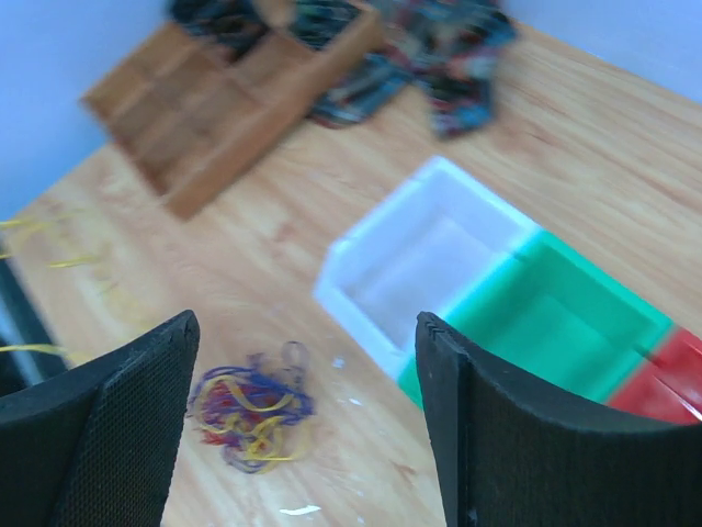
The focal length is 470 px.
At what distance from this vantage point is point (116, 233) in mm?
592

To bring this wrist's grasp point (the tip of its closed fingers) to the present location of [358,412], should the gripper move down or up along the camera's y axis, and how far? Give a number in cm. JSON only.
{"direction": "down", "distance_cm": 12.2}

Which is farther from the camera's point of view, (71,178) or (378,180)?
(71,178)

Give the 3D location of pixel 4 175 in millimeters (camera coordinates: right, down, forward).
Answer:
(-494, -126, 642)

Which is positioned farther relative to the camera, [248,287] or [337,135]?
[337,135]

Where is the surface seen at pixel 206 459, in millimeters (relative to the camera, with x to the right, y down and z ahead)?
(-141, 191, 453)

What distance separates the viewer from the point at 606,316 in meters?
0.413

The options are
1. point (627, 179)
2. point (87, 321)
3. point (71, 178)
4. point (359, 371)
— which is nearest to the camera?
point (359, 371)

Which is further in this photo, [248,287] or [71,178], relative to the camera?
[71,178]

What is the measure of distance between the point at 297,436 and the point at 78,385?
1.287 feet

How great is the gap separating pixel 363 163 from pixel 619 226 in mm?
282

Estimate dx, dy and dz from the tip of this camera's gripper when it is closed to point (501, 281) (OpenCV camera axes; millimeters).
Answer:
(139, -4, 251)

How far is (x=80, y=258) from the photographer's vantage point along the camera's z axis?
23.01 inches

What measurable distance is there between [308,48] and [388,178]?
0.188 metres

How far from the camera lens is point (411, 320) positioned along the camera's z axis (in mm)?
478

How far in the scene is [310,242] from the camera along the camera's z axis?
21.19 inches

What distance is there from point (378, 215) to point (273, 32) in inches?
12.42

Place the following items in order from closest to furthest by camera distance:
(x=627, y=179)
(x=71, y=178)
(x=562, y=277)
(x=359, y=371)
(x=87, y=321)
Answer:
1. (x=562, y=277)
2. (x=359, y=371)
3. (x=627, y=179)
4. (x=87, y=321)
5. (x=71, y=178)

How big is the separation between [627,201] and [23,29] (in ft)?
2.375

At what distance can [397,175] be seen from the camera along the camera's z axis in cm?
55.7

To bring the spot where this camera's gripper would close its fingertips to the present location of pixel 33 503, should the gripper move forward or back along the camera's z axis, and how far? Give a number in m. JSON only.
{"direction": "back", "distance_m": 0.085}

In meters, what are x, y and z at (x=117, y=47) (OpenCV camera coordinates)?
(-0.328, -0.304, 0.641)

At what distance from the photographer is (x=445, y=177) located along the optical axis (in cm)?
46.1

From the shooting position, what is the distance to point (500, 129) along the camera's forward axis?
1.839 ft

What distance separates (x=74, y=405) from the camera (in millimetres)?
74

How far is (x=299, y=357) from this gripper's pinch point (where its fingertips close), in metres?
0.344

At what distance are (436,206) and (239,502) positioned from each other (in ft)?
1.155
